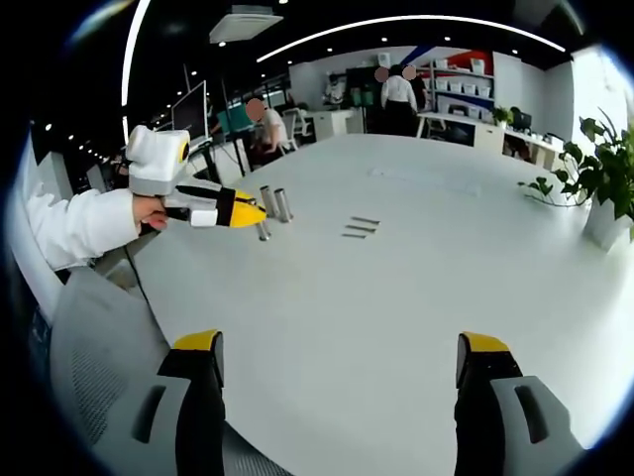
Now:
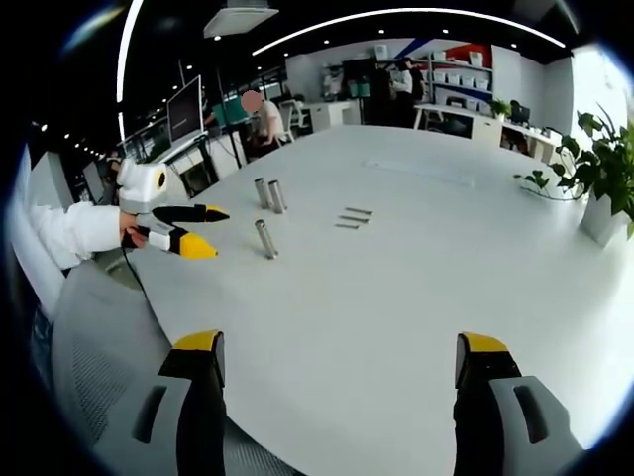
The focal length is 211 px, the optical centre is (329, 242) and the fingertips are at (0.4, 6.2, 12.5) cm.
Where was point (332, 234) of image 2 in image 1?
[338, 243]
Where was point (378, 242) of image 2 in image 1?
[384, 250]
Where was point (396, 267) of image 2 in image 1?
[403, 276]
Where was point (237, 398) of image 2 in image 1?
[237, 403]
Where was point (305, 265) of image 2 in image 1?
[311, 273]
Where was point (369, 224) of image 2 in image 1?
[376, 234]
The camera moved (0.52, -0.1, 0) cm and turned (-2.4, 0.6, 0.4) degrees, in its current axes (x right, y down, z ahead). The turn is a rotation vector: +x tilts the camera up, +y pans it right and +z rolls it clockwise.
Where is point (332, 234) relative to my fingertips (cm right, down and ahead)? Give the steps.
Same point in image 1: (338, 243)
Lens distortion: small
Corrected for the turn = (338, 243) rotated by (2.4, -0.6, -0.4) degrees = (336, 234)
Parallax in x = 336 - 332 = 4 px, too small to triangulate
Estimated depth ≈ 32.9 cm
Right of the camera = (x - centre x) * depth / focal length = (332 - 329) * 32.9 / 211 = 0.5 cm
Down from the camera = (y - centre y) * depth / focal length = (234 - 242) * 32.9 / 211 = -1.2 cm
Offset = (right, down, depth) - fingertips = (0.5, -1.2, 32.9) - (0.4, 6.2, 12.5) = (0.1, -7.4, 20.4) cm
If I closed now, would that point be between the fingertips? no
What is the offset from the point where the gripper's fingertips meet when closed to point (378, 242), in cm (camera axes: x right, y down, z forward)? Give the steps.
Same point in image 1: (384, 250)
Lens distortion: small
Corrected for the turn = (384, 250) rotated by (2.4, -0.6, -0.4) degrees = (382, 241)
Parallax in x = 382 - 378 = 4 px, too small to triangulate
Estimated depth ≈ 30.1 cm
Right of the camera ≈ 7.2 cm
Down from the camera ≈ -0.1 cm
Offset = (right, down, depth) - fingertips = (7.2, -0.1, 30.1) - (0.4, 6.2, 12.5) = (6.8, -6.3, 17.6) cm
If I closed now, would that point be between the fingertips? no
